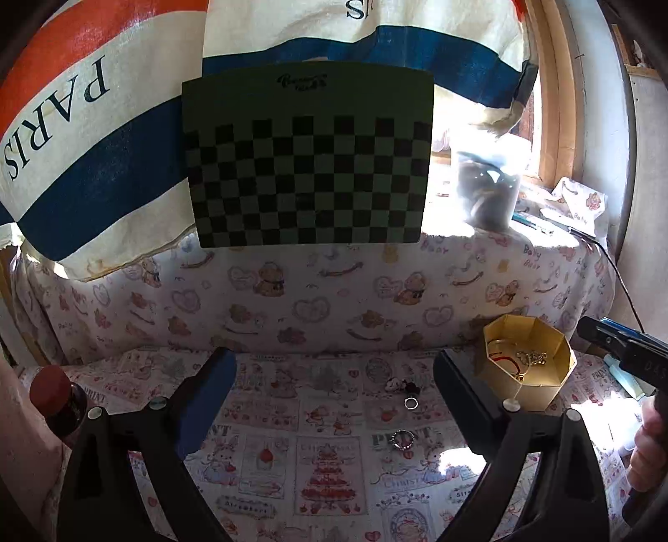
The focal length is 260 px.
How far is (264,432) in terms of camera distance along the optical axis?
0.18 meters

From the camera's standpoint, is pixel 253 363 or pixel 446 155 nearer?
pixel 253 363

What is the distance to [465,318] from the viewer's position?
0.849 ft

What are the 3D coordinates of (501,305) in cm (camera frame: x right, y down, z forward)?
(20.1, 3.2, 25.5)

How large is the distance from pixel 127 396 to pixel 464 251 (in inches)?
15.05

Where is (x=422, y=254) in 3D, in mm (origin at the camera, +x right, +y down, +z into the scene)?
(80, -21, 217)

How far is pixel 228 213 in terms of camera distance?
0.17m

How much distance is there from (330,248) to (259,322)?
0.348 ft

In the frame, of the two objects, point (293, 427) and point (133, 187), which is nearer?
point (133, 187)

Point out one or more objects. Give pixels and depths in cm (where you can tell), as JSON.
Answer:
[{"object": "box", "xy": [527, 377], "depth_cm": 21.2}, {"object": "small silver ring", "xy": [411, 402]}, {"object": "beaded ring", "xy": [402, 440]}, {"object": "red cap", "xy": [59, 400]}]

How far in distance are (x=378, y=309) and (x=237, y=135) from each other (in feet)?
0.64

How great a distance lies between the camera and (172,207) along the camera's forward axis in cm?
16.2

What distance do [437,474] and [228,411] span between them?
0.19 metres

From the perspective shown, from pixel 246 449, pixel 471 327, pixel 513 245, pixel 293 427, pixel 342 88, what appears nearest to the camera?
pixel 342 88

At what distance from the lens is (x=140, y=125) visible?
11.3cm

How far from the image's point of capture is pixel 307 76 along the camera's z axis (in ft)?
0.40

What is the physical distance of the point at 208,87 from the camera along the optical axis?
4.66 inches

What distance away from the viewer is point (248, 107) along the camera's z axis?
0.426ft
